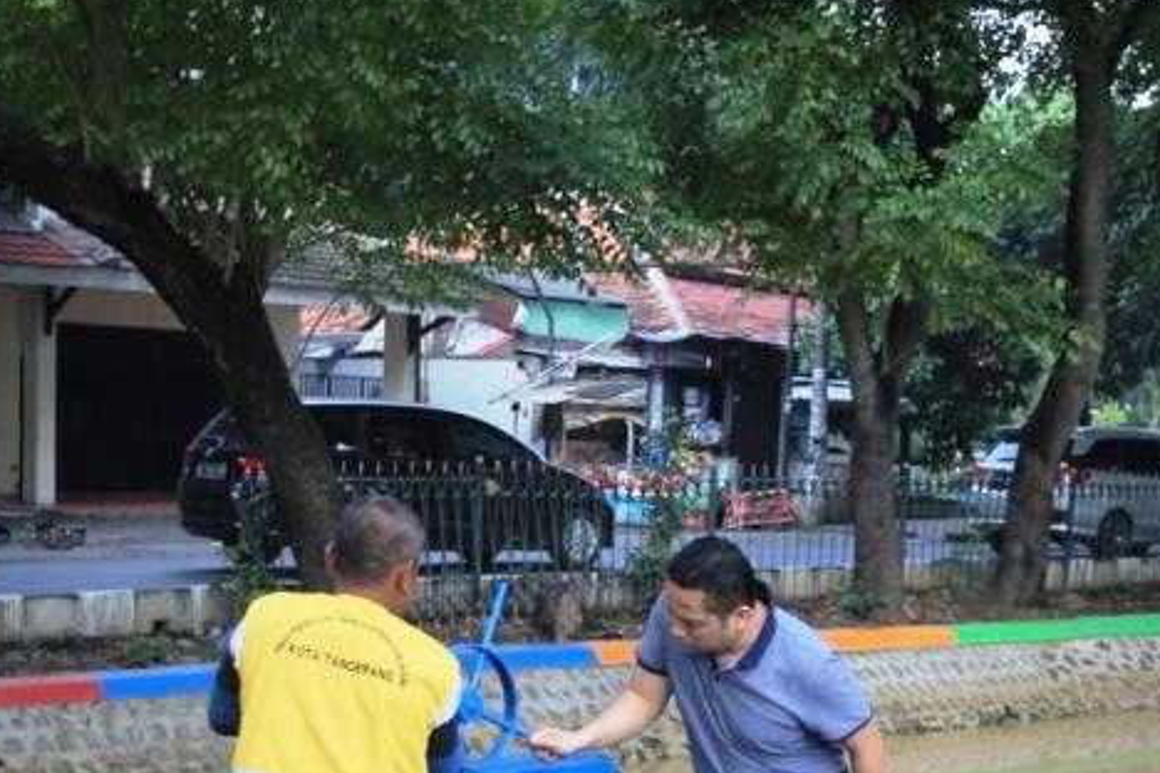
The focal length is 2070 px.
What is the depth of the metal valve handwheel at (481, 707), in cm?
434.8
